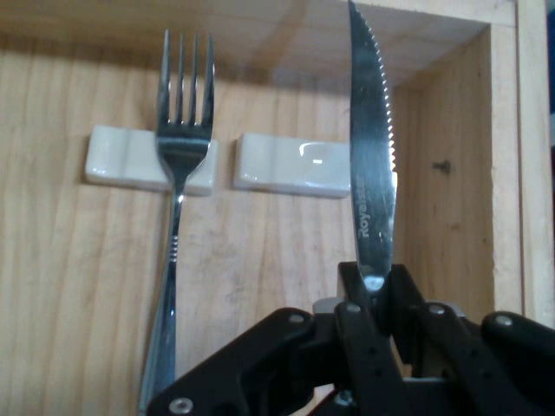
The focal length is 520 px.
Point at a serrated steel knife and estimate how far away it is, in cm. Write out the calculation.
Pixel: (370, 165)
Edge pixels: (350, 140), (392, 138)
Span in pixels = sqrt((392 - 350)^2 + (140 - 138)^2) = 42 px
True span: about 1.4 cm
Depth = focal length * true span / span in pixels = 520 * 1.4 / 42 = 17.3 cm
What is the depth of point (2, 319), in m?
0.30
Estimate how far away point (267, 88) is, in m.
0.35
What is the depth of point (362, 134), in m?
0.18
